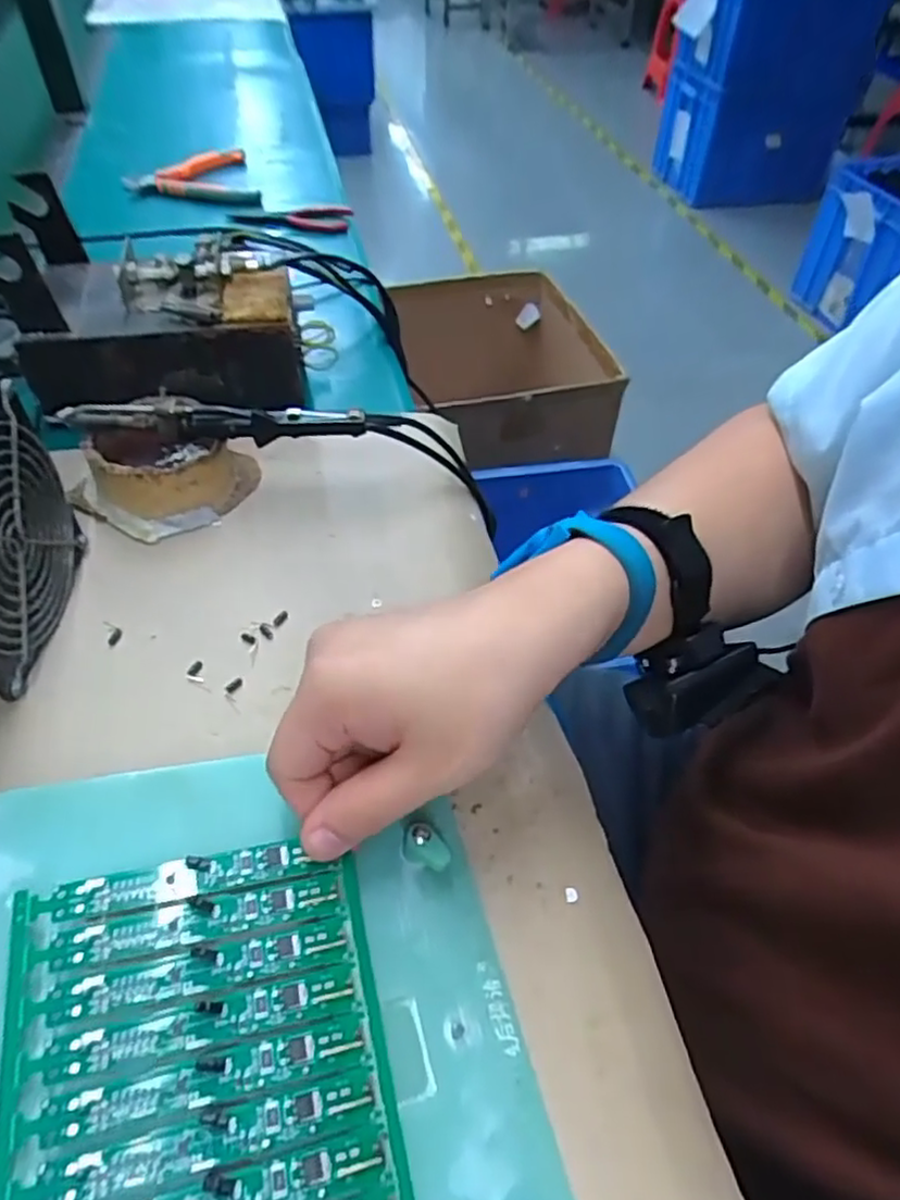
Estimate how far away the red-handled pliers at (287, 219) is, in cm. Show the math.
Opposite edges: (231, 220), (350, 220)
Real span across the line of sight ≈ 12.7 cm
Span in pixels = 350 − 231 = 119 px
Focal length ≈ 730 px
Distance from the camera = focal length × real span / span in pixels = 730 × 12.7 / 119 = 77.9 cm
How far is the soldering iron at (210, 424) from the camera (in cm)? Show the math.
Opposite edges: (59, 412), (366, 432)
Real span across the line of sight ≈ 18.9 cm
Span in pixels = √((366 − 59)² + (432 − 412)²) = 308 px
Distance from the camera = focal length × real span / span in pixels = 730 × 18.9 / 308 = 44.8 cm
